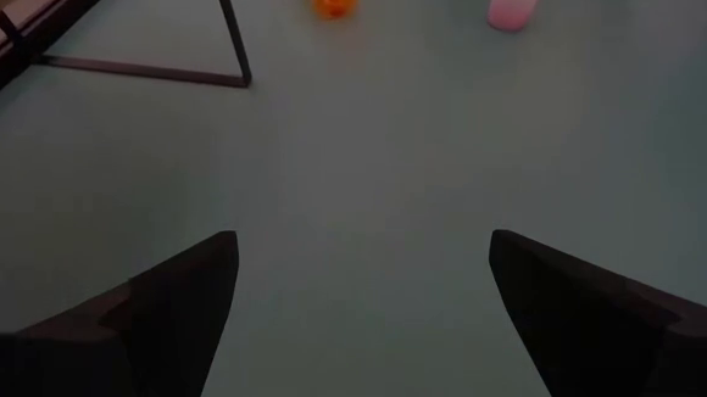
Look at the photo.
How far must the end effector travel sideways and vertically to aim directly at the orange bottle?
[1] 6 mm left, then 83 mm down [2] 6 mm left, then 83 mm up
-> 2
